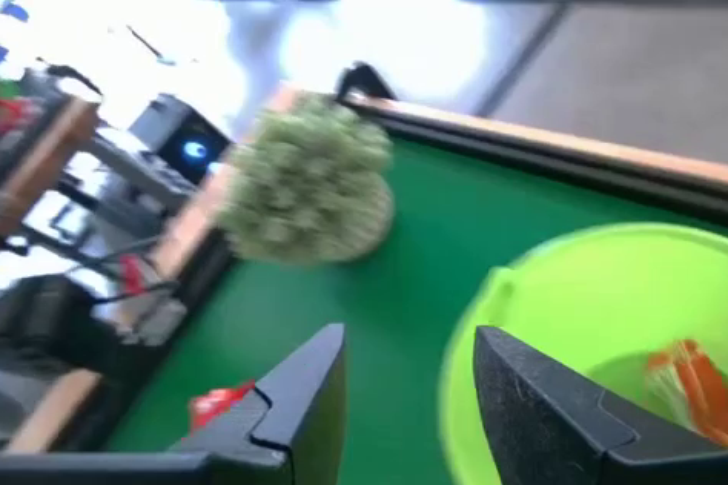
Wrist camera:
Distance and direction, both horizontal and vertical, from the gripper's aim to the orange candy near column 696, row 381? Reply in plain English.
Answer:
Go 15.4 centimeters right and 8.8 centimeters down.
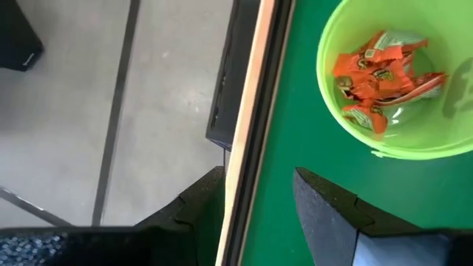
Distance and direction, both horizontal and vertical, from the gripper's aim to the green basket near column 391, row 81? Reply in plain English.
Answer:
Go 14.3 centimeters right and 2.5 centimeters up.
